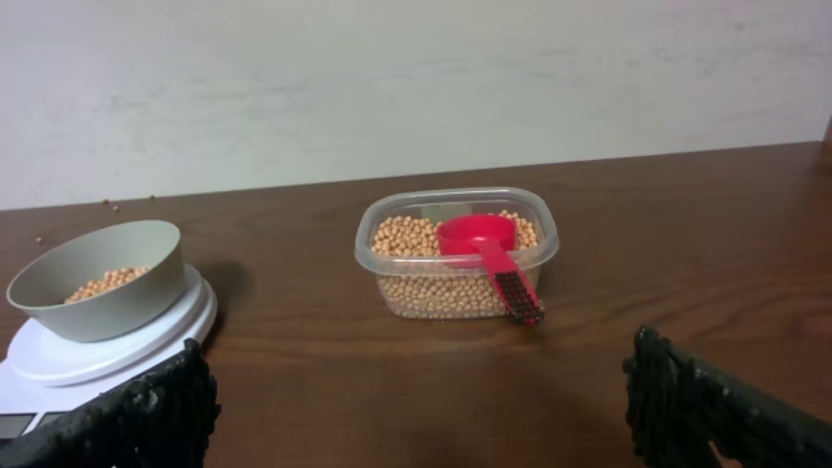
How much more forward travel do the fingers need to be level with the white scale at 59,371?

The white scale at 59,371 is 0.156 meters ahead.

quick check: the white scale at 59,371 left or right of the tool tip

The white scale at 59,371? left.

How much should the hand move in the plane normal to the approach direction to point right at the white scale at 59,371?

Go 0.253 meters to the left and 0.144 meters down.

